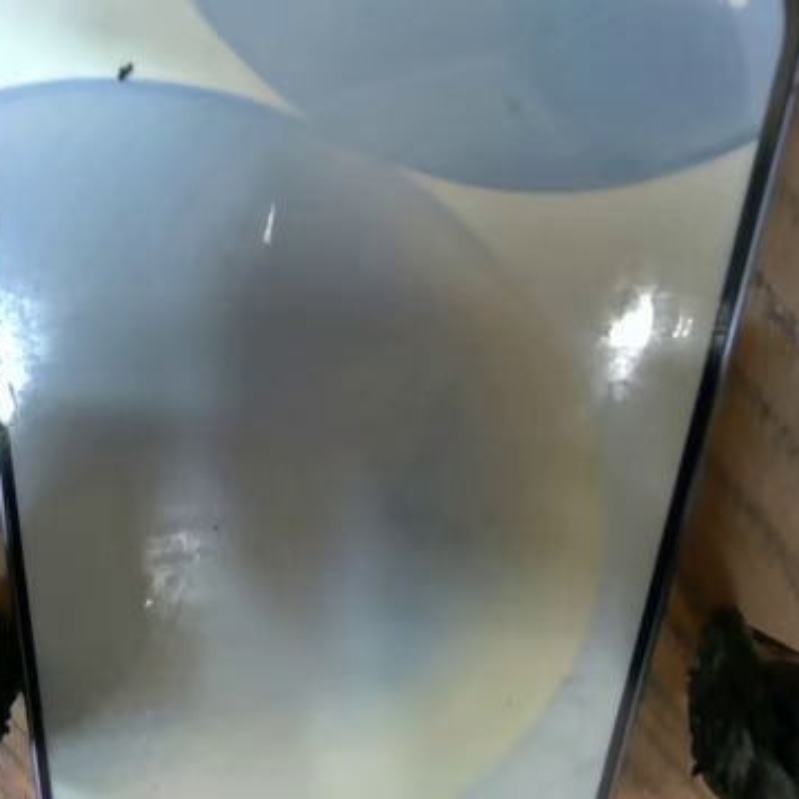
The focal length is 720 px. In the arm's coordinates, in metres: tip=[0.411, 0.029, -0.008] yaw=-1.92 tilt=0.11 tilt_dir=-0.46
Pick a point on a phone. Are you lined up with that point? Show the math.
Phone: at (362, 223)
Where the gripper would land: (354, 655)
Offset right in the picture ≈ 0.001 m
Offset up in the picture ≈ 0.056 m
Picture right, in the arm's axes = (cos(yaw), sin(yaw)) = (cos(-1.92), sin(-1.92)) = (-0.342, -0.940)
Picture up, in the arm's axes = (-sin(yaw), cos(yaw)) = (0.940, -0.342)
Move = offset right × picture right + offset up × picture up = 0.001 × (-0.342, -0.940) + 0.056 × (0.940, -0.342) = (0.052, -0.020) m
Goal = tip + move = (0.411, 0.029) + (0.052, -0.020) = (0.463, 0.009) m
Length of the move = √(0.052² + (-0.020)²) = 0.056 m
Lined up (within 0.02 m)? 0.056 ≥ 0.02, so no
